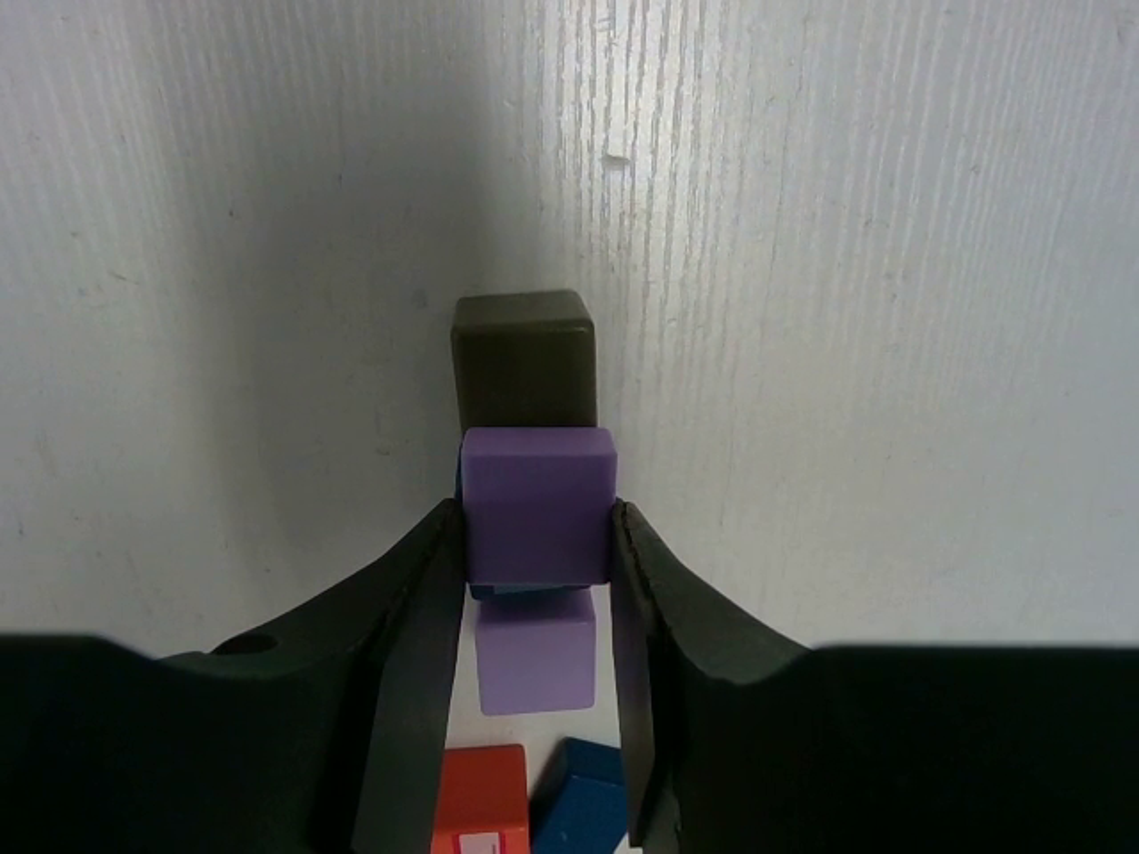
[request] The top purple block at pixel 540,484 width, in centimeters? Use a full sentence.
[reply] The width of the top purple block at pixel 540,484 is 3 centimeters.
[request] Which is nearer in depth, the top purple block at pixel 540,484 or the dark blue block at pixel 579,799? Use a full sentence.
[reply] Of the two, the top purple block at pixel 540,484 and the dark blue block at pixel 579,799, the one nearest the camera is the top purple block.
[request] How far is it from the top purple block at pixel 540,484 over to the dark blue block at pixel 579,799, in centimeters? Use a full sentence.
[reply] The vector from the top purple block at pixel 540,484 to the dark blue block at pixel 579,799 has a length of 13 centimeters.
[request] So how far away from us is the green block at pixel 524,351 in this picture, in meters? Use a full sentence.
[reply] From the lens, the green block at pixel 524,351 is about 0.14 meters away.
